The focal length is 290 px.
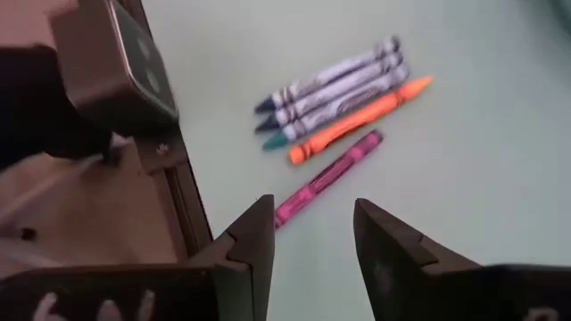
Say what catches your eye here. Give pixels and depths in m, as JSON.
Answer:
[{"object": "dark frame rail", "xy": [182, 205], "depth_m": 0.146}]

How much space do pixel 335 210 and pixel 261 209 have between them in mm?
66

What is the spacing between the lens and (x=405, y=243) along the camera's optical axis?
70 millimetres

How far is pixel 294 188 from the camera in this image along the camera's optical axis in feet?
0.493

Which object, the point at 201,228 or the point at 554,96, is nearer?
the point at 201,228

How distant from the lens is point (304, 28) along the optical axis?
0.171 meters

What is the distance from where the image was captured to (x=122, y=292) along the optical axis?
36 mm

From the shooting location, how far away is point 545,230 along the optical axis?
151mm

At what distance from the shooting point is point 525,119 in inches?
6.51

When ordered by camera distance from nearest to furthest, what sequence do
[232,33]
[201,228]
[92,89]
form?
[92,89] < [201,228] < [232,33]

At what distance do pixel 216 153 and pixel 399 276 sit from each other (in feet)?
0.363

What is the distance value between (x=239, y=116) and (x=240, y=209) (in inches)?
1.97

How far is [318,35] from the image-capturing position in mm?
171

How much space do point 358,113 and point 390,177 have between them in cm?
3.8

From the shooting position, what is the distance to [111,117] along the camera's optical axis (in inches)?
4.71

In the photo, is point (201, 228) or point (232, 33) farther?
point (232, 33)

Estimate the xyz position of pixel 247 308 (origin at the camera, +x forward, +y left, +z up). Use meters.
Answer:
(0.061, 0.009, -0.031)

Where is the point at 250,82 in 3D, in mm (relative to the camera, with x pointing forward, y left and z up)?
(162, 23, 44)
